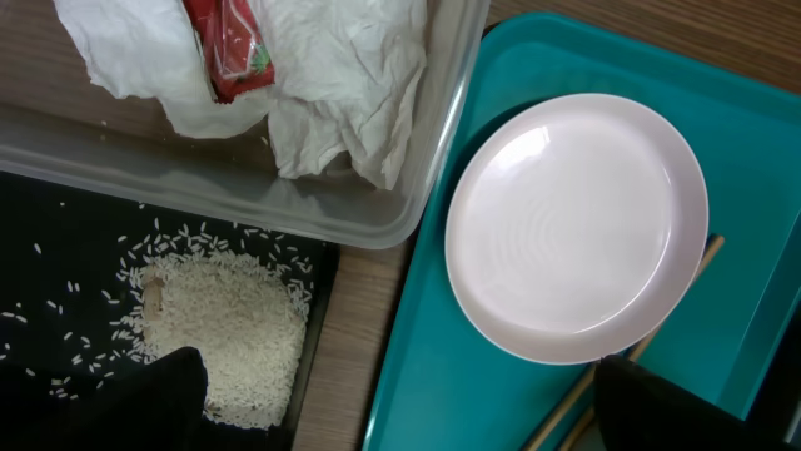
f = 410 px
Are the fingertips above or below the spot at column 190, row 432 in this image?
Above.
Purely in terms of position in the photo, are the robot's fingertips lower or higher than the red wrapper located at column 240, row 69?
Lower.
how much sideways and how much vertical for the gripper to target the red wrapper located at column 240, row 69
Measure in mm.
Left 87 mm / up 52 mm.
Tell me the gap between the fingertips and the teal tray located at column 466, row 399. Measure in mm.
245 mm.
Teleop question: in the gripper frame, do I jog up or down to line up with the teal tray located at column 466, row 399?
Down.
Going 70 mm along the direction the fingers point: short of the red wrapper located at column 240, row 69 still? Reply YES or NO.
YES.
